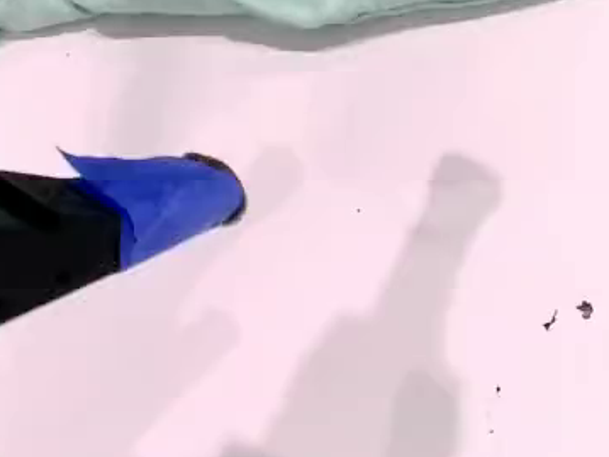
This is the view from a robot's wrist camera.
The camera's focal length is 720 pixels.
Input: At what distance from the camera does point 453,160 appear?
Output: 166 mm
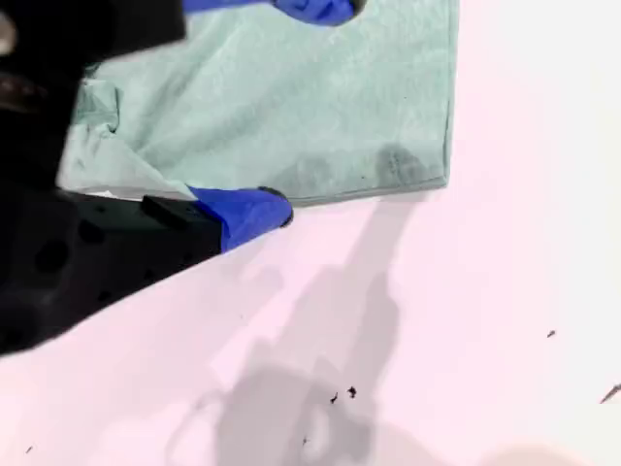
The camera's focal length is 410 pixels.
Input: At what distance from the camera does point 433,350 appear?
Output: 134 mm
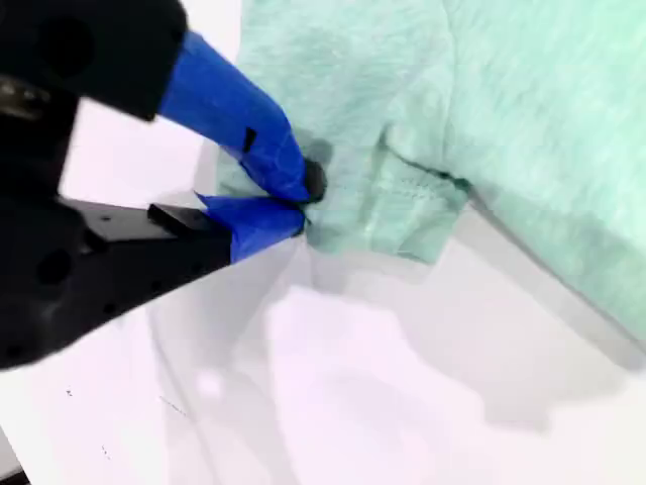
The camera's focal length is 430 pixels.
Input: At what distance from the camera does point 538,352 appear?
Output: 88 mm
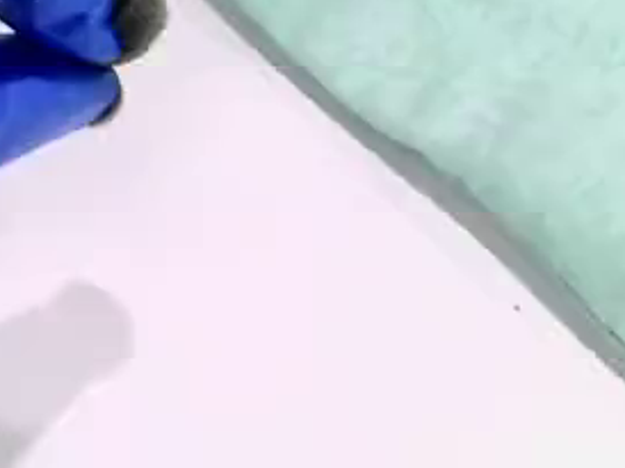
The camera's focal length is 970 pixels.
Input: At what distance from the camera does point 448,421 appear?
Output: 150 mm
